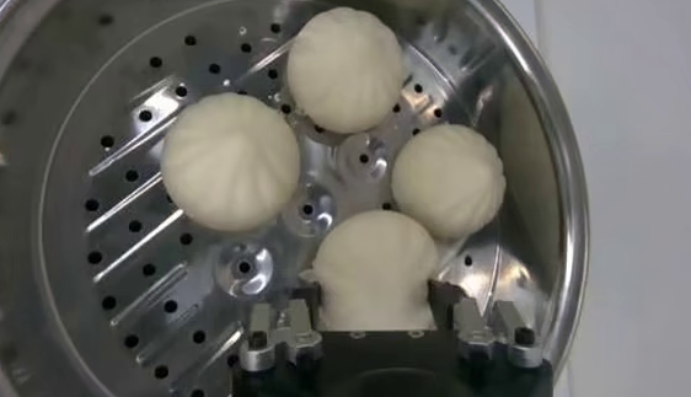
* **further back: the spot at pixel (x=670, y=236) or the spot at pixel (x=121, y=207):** spot at pixel (x=670, y=236)
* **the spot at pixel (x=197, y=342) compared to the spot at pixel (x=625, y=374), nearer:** spot at pixel (x=197, y=342)
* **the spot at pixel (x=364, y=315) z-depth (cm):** 22
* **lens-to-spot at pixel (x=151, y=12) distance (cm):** 23
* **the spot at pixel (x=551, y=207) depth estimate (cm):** 24
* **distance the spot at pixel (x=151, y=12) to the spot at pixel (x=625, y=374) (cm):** 52
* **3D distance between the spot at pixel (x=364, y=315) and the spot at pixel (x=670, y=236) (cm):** 39
